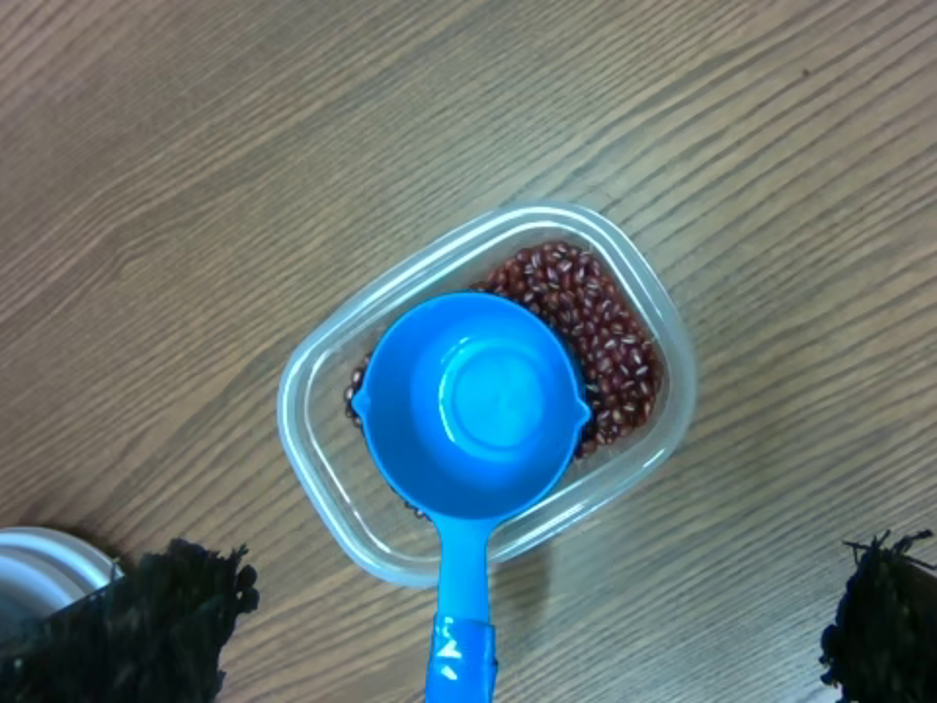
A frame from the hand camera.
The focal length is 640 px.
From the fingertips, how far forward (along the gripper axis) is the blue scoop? 16.5 centimeters
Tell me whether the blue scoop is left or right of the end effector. left
